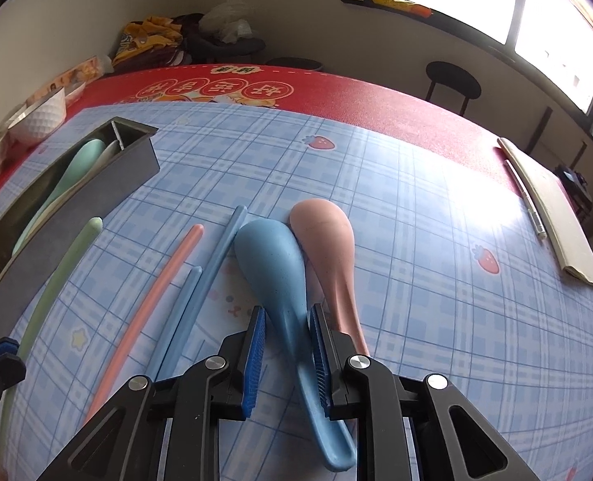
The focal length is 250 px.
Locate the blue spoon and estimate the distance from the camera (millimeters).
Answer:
(274,265), 127 millimeters

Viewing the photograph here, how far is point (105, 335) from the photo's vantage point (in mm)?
109

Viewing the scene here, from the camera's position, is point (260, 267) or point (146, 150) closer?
point (260, 267)

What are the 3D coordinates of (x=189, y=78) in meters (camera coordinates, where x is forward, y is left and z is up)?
(0.362, 0.188, 0.299)

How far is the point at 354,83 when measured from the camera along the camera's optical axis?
0.363m

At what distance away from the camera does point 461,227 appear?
0.587 feet

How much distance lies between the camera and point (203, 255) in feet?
0.485

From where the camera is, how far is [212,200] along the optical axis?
0.576 feet

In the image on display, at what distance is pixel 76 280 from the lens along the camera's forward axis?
0.127 metres

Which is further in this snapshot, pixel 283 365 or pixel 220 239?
pixel 220 239

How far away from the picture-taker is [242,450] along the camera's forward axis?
0.085 metres

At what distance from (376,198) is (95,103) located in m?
0.550

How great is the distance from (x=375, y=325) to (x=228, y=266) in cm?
9.0

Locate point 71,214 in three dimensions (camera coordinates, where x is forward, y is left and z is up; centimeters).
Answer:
(12.7, 15.9, 2.2)

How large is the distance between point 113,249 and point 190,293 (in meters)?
0.077

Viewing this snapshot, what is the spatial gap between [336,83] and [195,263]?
0.364 metres

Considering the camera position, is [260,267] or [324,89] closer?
[260,267]

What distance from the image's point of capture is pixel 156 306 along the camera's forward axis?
124mm
